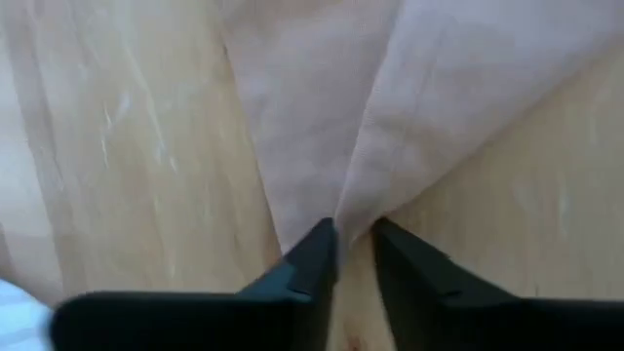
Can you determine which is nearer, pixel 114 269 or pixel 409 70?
pixel 409 70

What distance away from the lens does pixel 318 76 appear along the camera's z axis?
0.347 ft

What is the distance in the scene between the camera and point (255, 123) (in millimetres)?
114

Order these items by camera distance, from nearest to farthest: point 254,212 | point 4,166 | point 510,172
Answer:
point 510,172
point 254,212
point 4,166

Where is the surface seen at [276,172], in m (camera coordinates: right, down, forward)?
(-0.014, -0.002, 0.114)

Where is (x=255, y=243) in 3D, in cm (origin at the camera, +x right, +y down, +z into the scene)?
(-2.2, 2.5, 12.1)

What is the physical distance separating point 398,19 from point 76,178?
145mm

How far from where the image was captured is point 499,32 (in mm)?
92

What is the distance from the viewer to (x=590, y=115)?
91 mm

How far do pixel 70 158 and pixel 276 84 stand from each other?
9.9 cm

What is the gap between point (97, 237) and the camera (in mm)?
137

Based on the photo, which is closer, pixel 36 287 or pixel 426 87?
pixel 426 87

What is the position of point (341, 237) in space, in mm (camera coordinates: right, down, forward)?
(9, 20, 109)

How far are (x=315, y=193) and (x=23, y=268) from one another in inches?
5.88

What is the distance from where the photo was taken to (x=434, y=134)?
0.100m

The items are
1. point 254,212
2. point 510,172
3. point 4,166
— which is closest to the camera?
point 510,172

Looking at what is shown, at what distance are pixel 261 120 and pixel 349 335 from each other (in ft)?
0.281

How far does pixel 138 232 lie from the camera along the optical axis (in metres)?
0.132

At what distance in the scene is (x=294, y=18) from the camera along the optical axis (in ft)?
0.352

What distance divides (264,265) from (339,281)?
29mm

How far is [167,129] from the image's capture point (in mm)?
124

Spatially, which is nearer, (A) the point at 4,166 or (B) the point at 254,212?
(B) the point at 254,212

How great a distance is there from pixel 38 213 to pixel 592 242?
0.714 ft
